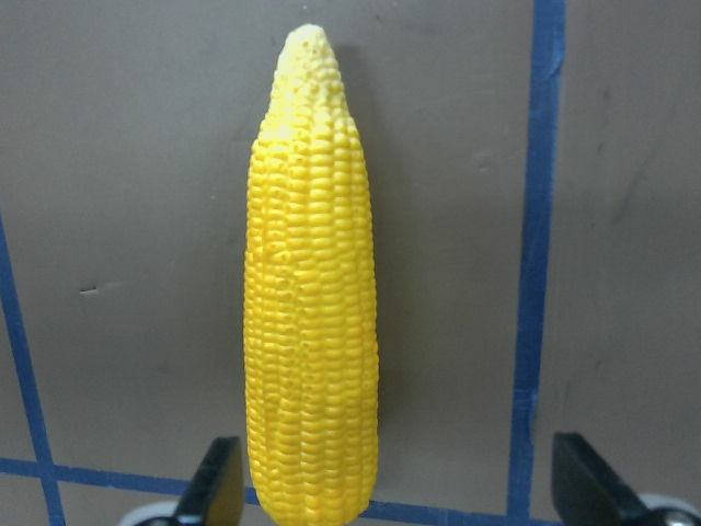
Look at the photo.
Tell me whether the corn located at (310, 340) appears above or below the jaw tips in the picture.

Above

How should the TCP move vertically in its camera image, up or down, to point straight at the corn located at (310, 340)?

Up

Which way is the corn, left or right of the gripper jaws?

Left

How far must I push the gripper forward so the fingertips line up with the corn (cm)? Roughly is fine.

1 cm

